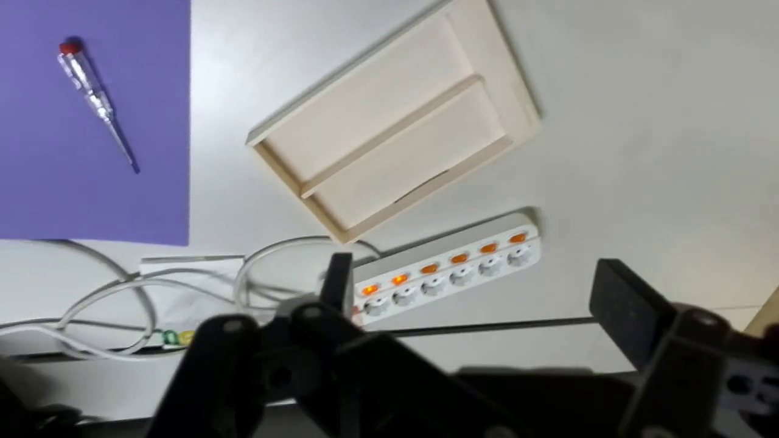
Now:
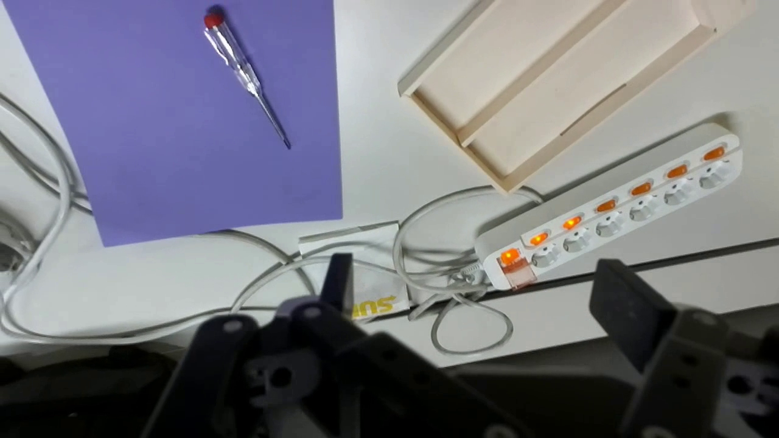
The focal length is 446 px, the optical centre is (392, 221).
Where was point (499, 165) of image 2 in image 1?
[341, 220]
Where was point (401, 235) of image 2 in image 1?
[245, 269]
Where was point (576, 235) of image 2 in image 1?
[406, 291]
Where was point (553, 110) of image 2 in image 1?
[388, 180]
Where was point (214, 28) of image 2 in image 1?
[69, 55]
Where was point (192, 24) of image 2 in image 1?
[48, 46]
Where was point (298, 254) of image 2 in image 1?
[138, 274]
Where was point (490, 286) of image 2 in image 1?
hidden
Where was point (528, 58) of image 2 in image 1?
[366, 134]
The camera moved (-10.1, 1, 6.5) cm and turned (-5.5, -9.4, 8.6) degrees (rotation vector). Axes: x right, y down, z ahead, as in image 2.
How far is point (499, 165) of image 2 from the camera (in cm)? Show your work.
Same point in image 1: (341, 220)
Lens distortion: small
Without the rotation = (341, 220) rotated by (5.5, 9.4, -8.6) degrees = (411, 179)
Disparity in x = 411 − 499 = -88 px
Pixels from centre = 411 − 392 = 19 px
Depth = (focal length × move right − pixels from centre × move ahead) / disparity = (446 × (-10.1) − 19 × 6.5) / (-88) = (-4504.6 − 123.5) / (-88) = -4628.1 / (-88) = 52.6 cm
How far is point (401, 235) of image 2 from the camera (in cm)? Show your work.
Same point in image 1: (245, 269)
Lens distortion: small
Without the rotation = (245, 269) rotated by (5.5, 9.4, -8.6) degrees = (328, 240)
Disparity in x = 328 − 401 = -73 px
Pixels from centre = 328 − 392 = -64 px
Depth = (focal length × move right − pixels from centre × move ahead) / disparity = (446 × (-10.1) − (-64) × 6.5) / (-73) = (-4504.6 − (-416)) / (-73) = -4088.6 / (-73) = 56.0 cm
